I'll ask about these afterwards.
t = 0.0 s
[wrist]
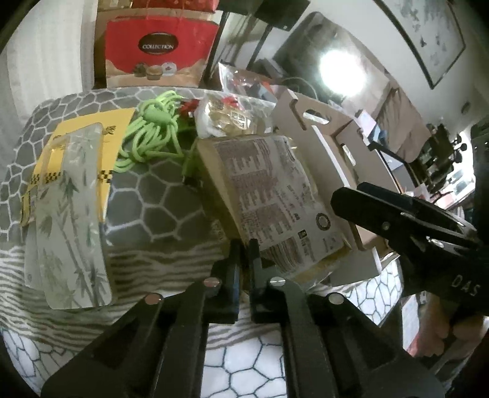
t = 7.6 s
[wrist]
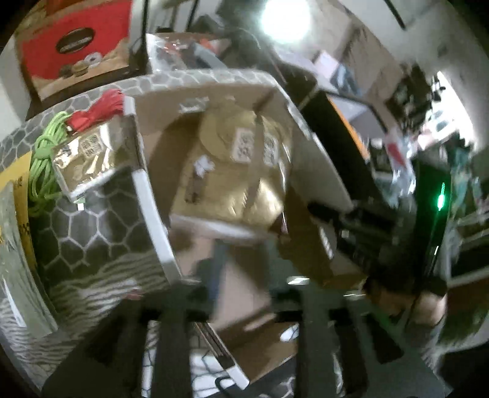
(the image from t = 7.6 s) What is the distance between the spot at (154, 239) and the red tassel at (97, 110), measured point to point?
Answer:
15.7 centimetres
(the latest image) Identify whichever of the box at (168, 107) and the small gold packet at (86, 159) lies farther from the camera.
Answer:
the box
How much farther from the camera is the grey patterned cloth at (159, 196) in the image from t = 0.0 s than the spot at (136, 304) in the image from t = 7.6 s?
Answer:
9.2 centimetres
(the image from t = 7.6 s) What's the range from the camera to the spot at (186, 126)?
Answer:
20.3 centimetres
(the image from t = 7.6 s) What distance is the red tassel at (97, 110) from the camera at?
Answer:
14.0 centimetres
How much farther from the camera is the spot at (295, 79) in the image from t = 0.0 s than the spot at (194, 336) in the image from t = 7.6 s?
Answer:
55.5 centimetres
